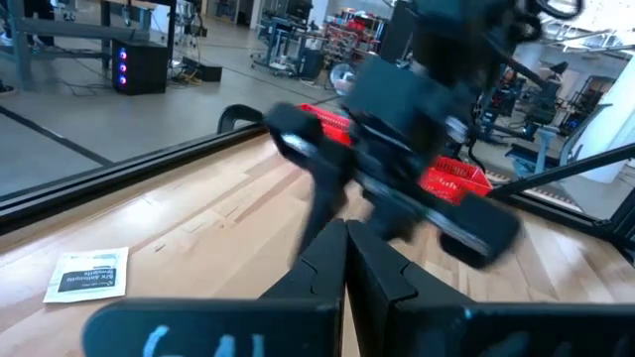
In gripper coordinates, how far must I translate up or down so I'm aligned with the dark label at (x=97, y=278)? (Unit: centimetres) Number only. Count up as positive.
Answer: -11.2
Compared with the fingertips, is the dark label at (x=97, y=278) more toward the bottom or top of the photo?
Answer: bottom
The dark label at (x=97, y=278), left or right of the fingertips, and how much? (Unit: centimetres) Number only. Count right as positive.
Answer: -19.7
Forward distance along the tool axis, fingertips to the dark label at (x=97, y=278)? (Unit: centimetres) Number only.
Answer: 12.6
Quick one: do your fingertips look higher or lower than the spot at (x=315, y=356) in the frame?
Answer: higher
